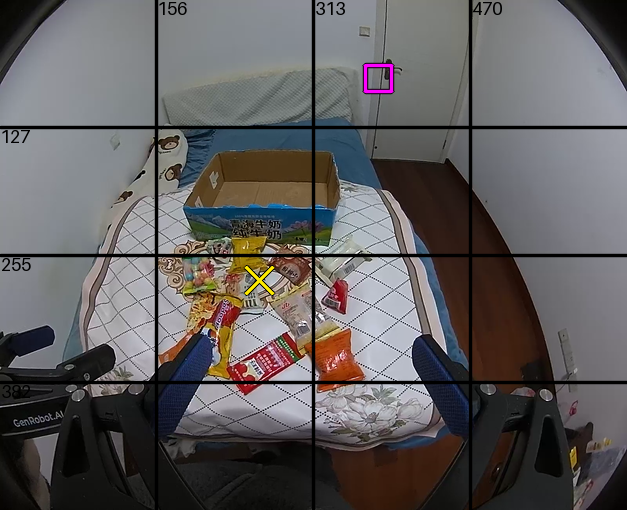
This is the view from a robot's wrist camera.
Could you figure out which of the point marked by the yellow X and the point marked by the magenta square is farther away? point marked by the magenta square
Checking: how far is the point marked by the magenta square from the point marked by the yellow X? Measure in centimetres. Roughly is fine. 197
